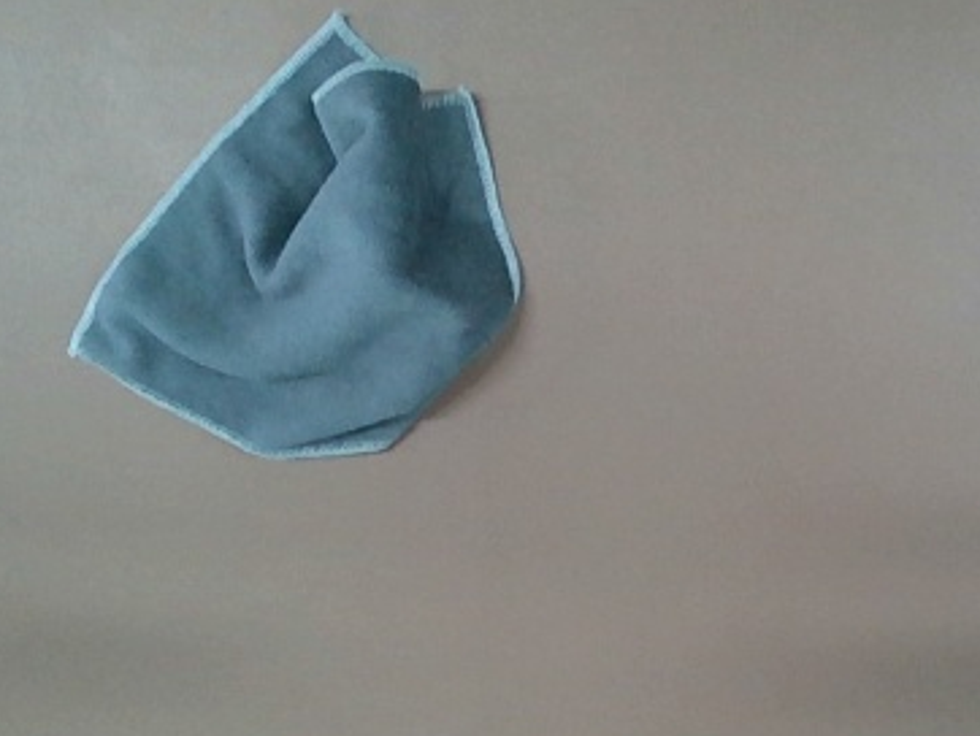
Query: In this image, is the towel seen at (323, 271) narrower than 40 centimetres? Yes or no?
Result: yes
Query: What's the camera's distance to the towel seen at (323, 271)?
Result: approximately 21 inches
